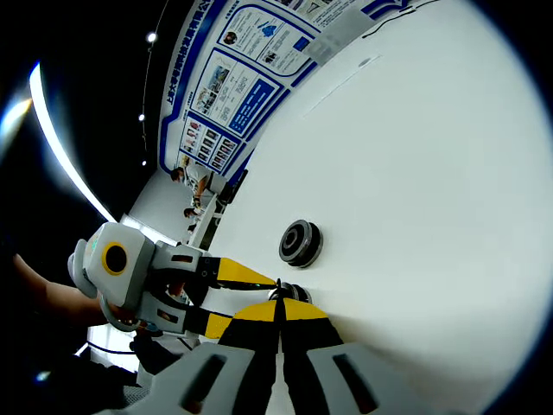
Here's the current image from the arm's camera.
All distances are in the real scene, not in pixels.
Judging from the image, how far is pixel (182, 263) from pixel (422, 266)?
approximately 17.8 cm
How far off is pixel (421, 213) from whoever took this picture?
approximately 8.8 cm
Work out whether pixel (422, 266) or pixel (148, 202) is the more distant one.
pixel (148, 202)
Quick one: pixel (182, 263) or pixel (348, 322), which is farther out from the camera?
pixel (182, 263)
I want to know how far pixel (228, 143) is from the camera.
approximately 293.2 cm
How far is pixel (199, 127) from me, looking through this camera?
approximately 269.4 cm
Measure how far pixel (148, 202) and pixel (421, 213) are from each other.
approximately 504.2 cm
